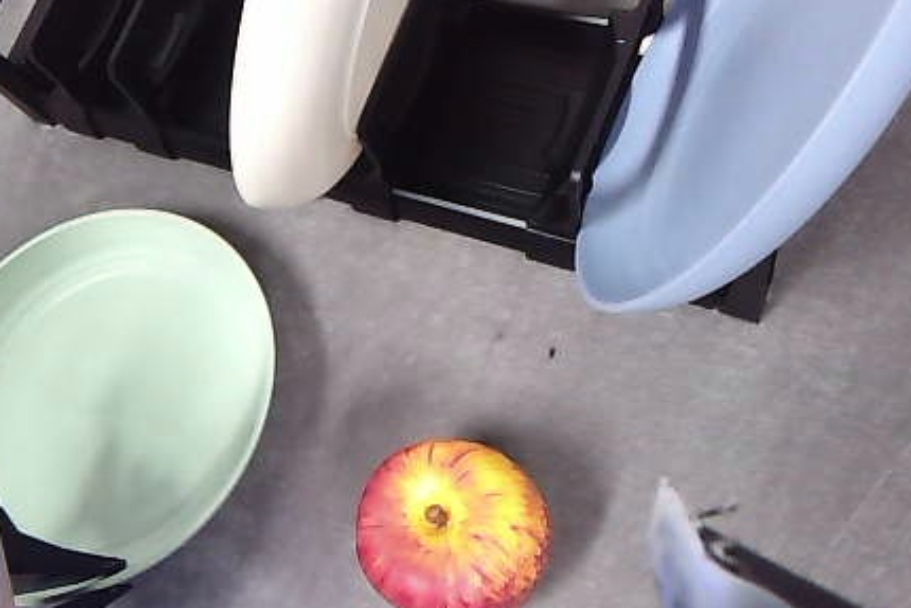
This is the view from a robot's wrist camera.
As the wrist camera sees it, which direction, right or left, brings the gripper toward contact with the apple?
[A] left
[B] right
B
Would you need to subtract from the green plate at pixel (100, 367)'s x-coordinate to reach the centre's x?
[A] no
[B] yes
A
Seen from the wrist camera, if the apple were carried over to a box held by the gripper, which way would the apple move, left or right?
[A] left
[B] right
A
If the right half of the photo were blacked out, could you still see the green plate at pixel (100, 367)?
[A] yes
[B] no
A
